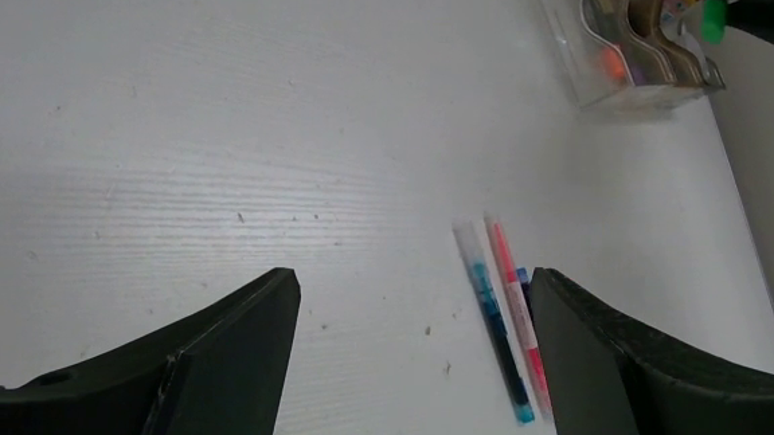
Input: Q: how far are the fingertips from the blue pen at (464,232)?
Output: Approximately 0.219 m.
